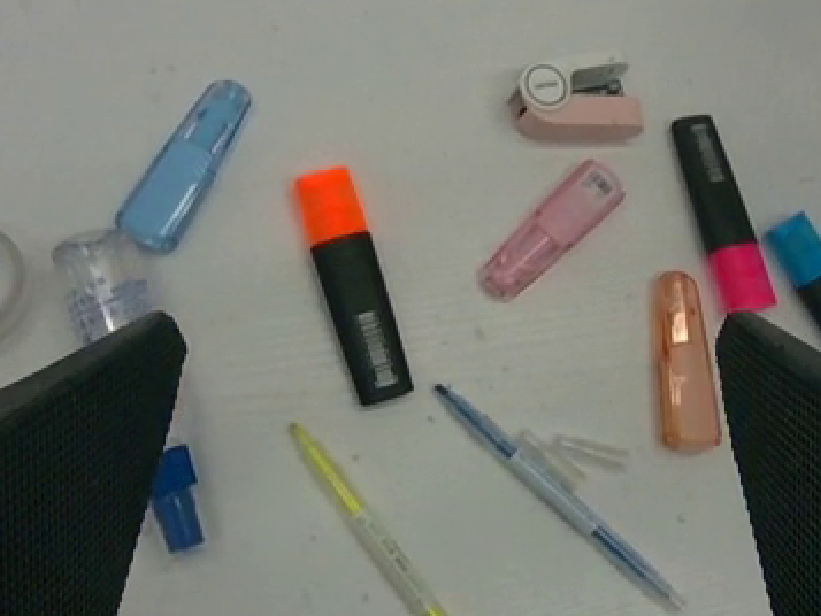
What's the fingertip-to-target distance if the target is the pink eraser in centimeters?
The pink eraser is 27.7 centimeters away.
Figure out whether the blue pen @ column 564, row 499 lies left or right of the hand.
It's right for the blue pen @ column 564, row 499.
How far ahead of the fingertips is the orange case @ column 681, row 359, measured along the gripper's pointing direction in centimeters?
Close to 15.4 centimeters.
Does the yellow pen @ column 396, row 568 lie on the left-hand or right-hand side of the gripper?
Confirmed: left.
Which way to the orange-capped highlighter from the tool tip, left or right?
I'd say left.
Depth to the light blue case @ column 185, row 164, please. (Unit: centimeters)
The depth is 38.4 centimeters.
fingertips to the blue marker, forward component along the gripper's axis only in centimeters?
About 7.0 centimeters along the axis.
